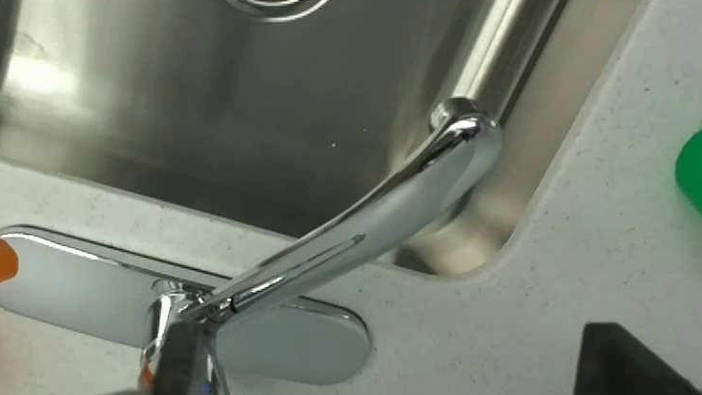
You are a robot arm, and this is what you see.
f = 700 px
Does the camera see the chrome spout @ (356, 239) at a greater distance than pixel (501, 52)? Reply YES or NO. NO
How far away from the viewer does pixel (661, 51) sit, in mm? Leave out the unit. 440
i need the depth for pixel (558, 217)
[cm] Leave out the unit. 47
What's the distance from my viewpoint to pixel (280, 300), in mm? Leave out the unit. 352
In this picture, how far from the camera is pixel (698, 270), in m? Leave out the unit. 0.50
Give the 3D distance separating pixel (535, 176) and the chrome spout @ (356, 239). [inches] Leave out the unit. 9
